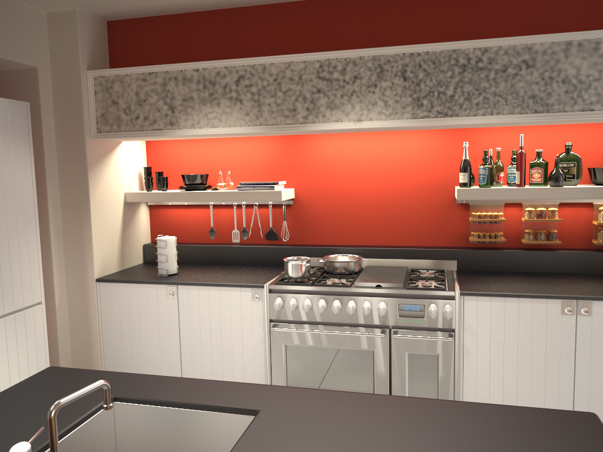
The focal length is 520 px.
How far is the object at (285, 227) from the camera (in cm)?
438.4
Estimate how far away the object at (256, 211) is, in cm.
444.8
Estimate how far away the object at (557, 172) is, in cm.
358.3
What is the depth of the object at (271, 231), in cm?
443.1
